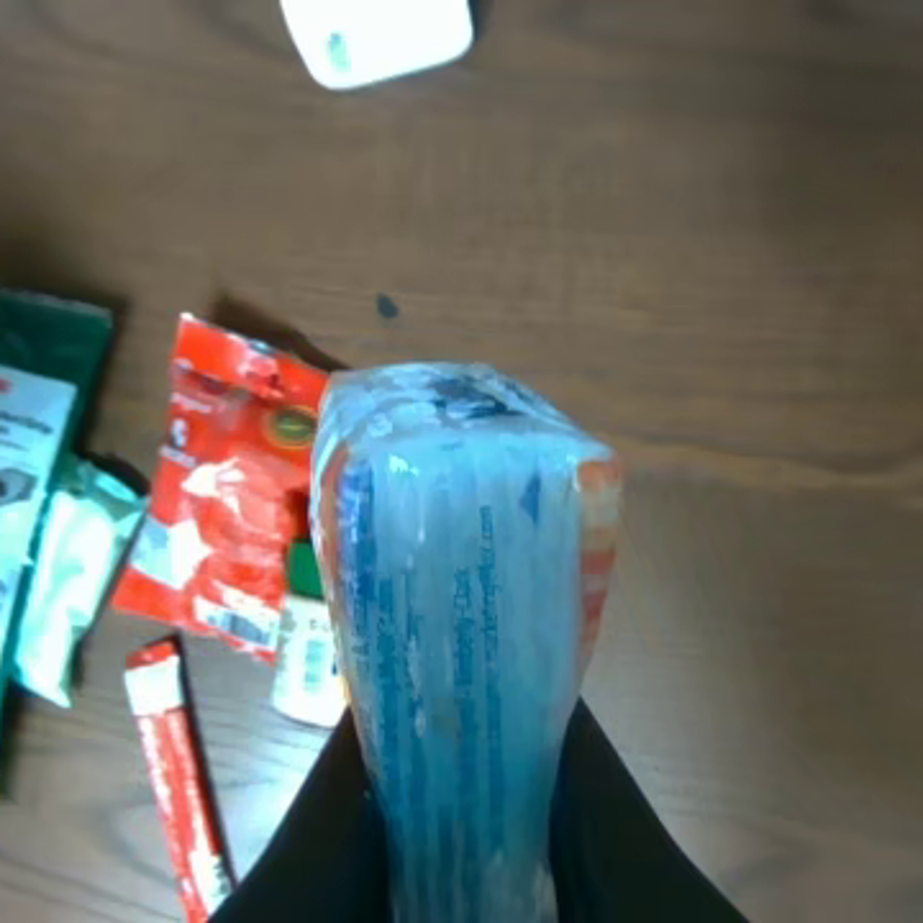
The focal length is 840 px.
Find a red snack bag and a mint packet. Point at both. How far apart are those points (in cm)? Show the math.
Red snack bag: at (201, 580), depth ≈ 42.3 cm
Mint packet: at (1, 347), depth ≈ 45.8 cm
Offset in the image plane ≈ 17.3 cm
Depth offset = 45.8 − 42.3 = 3.5 cm
Total distance = √(offset in the image plane² + depth offset²) = √(17.3² + 3.5²) = 17.7 cm
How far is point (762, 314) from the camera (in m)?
0.42
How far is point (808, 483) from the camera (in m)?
0.42
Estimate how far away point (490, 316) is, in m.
0.44
